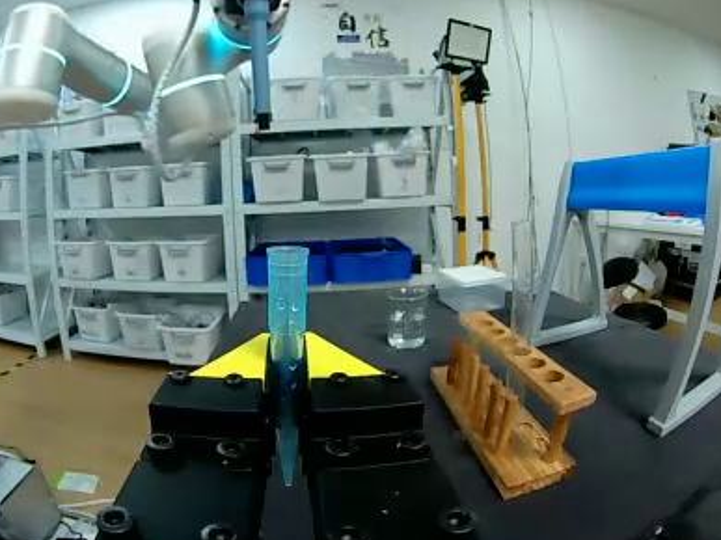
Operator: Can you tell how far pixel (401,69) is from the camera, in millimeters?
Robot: 2404
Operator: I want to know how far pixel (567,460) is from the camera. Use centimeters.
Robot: 28
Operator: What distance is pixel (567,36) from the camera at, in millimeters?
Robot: 2538
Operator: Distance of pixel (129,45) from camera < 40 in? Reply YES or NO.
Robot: NO
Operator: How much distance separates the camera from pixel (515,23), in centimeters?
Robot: 246
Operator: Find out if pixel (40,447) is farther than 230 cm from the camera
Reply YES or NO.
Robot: NO
